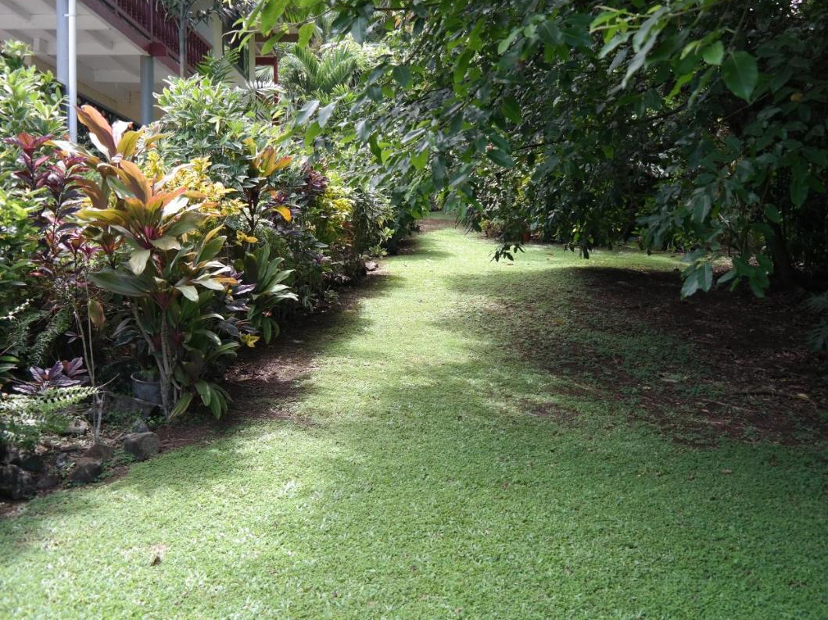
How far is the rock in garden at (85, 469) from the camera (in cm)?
350.8
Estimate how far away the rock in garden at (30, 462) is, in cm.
345.5
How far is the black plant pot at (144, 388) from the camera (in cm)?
430.9
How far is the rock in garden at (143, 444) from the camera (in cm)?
381.1
